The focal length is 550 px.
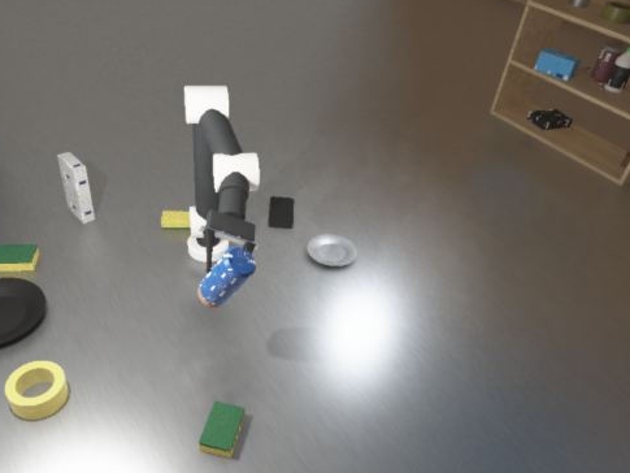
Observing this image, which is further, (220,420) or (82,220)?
(82,220)

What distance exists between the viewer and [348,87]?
8.449 ft

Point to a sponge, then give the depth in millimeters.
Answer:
(176, 220), 1615 millimeters

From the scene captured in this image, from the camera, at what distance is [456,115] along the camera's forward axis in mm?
2465

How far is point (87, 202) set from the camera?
1.57 metres

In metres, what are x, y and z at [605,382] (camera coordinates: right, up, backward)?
(0.700, -0.353, -1.348)

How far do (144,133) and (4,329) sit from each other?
996 mm

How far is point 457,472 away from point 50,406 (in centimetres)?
83.6

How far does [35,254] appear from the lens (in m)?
1.44

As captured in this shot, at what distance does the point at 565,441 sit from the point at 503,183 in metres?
1.06

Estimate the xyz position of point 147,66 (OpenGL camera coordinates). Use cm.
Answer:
(-76.3, 77.0, -252.1)

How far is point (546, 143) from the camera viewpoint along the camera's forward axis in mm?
2332

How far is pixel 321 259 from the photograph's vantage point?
157.6 centimetres

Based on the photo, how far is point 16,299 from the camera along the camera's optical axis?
1.33 meters

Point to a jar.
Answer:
(226, 277)

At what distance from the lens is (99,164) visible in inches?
72.89

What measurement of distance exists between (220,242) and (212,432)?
594 mm
